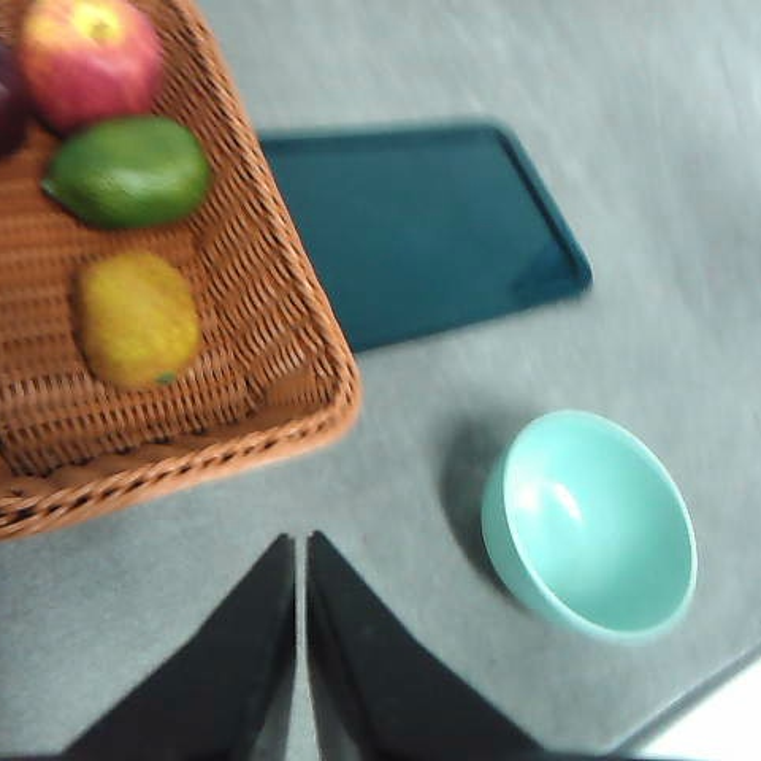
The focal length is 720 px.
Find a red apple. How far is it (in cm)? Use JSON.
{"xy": [91, 62], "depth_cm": 36.1}
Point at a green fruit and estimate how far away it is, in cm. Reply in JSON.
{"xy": [127, 172], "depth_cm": 35.7}
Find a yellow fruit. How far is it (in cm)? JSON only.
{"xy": [135, 317], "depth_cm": 32.9}
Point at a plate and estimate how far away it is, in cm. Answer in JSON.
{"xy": [417, 230], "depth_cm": 48.9}
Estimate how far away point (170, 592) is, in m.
0.335
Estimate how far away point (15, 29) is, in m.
0.382
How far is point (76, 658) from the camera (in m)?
0.311
